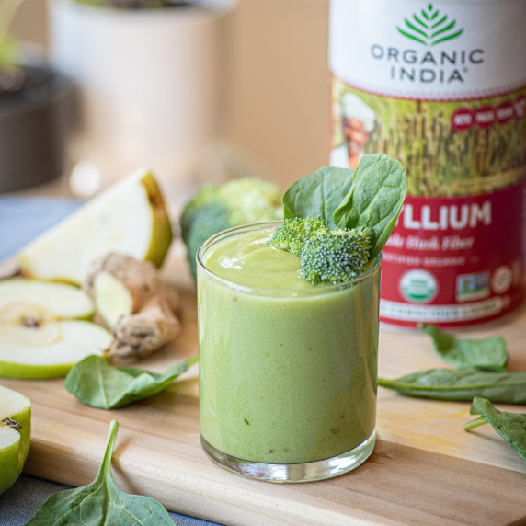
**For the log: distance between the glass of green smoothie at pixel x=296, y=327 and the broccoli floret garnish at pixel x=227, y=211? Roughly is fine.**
The straight-line distance between the glass of green smoothie at pixel x=296, y=327 and the broccoli floret garnish at pixel x=227, y=211 is 18 centimetres.

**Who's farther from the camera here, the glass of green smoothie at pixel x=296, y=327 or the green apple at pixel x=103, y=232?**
Between the glass of green smoothie at pixel x=296, y=327 and the green apple at pixel x=103, y=232, the object deeper in the scene is the green apple.

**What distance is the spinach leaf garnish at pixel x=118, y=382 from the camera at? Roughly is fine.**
Measured from the camera, the spinach leaf garnish at pixel x=118, y=382 is 62 centimetres away.

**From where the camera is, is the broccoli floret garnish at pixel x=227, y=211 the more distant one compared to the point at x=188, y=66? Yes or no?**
no

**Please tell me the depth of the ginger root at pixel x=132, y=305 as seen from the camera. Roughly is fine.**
The depth at the ginger root at pixel x=132, y=305 is 66 centimetres.

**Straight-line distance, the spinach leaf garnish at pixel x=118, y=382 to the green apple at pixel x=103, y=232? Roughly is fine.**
The distance separating the spinach leaf garnish at pixel x=118, y=382 and the green apple at pixel x=103, y=232 is roughly 13 centimetres.

